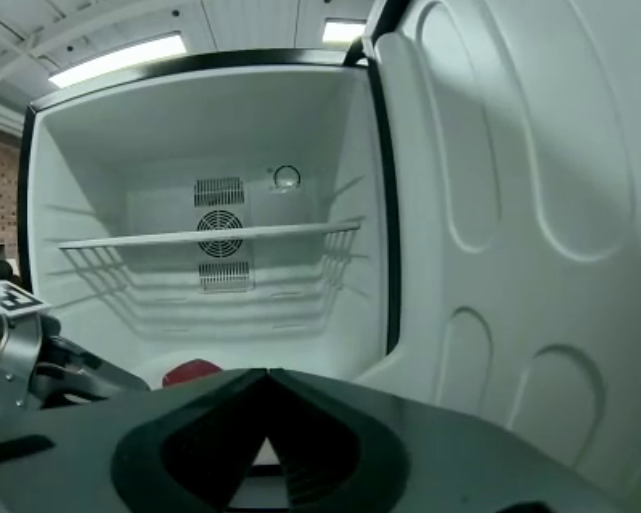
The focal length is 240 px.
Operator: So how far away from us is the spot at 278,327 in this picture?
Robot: around 17 in
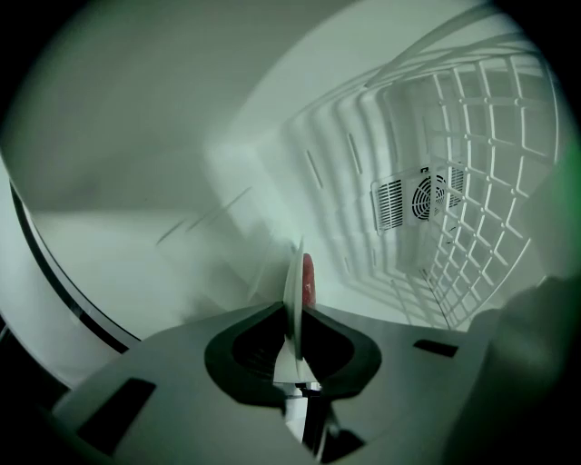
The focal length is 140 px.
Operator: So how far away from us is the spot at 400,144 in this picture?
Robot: around 5 in
